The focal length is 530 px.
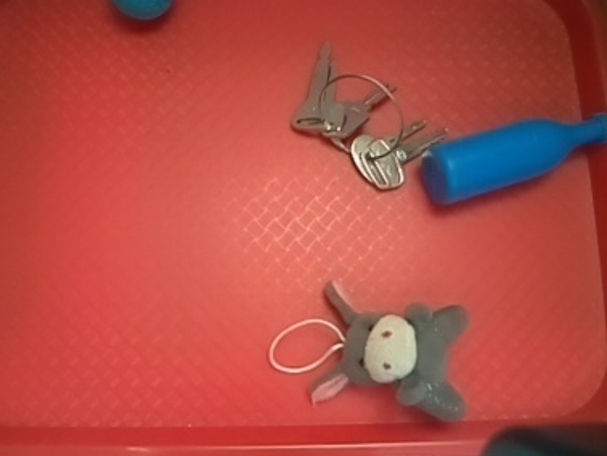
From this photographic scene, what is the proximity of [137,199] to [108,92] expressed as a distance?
0.068m

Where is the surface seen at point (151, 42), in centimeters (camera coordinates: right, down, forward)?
(-9.0, -11.1, 32.3)

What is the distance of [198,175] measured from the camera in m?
0.307

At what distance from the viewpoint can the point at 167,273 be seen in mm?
294

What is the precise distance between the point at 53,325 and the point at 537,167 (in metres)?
0.284

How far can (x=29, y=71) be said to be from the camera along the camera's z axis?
313 millimetres

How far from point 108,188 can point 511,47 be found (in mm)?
259

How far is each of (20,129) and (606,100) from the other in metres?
0.345

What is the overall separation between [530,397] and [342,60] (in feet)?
0.739

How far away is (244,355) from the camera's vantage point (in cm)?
28.7

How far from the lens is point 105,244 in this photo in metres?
0.295

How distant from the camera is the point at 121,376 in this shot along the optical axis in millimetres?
280

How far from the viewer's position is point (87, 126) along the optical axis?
309 mm

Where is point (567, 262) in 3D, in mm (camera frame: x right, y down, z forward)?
(155, 20, 313)

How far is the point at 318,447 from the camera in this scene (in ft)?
0.869

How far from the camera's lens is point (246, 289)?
0.295 m

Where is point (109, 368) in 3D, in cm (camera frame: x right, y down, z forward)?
(-10.6, 7.6, 28.0)

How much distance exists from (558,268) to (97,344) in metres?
0.268
